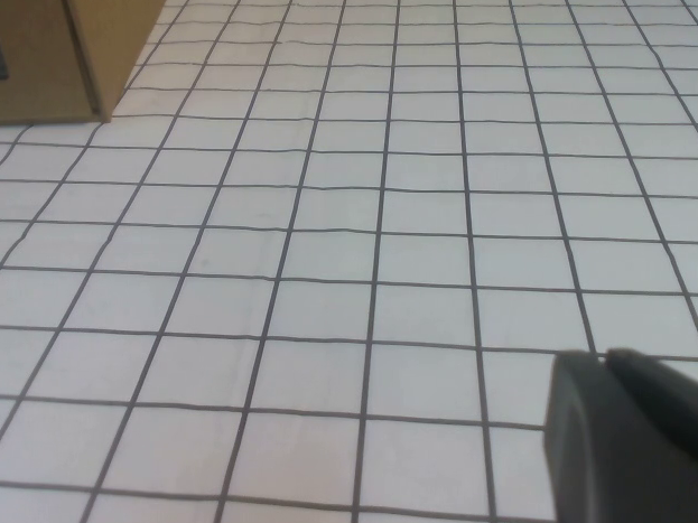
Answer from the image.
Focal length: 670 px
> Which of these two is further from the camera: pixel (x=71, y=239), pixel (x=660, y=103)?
Pixel (x=660, y=103).
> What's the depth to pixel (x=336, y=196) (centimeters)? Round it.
About 38 cm.
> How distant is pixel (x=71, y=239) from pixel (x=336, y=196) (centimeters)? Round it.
About 14 cm.
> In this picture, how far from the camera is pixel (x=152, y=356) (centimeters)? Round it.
About 30 cm.
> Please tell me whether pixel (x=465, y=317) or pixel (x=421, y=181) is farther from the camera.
Pixel (x=421, y=181).
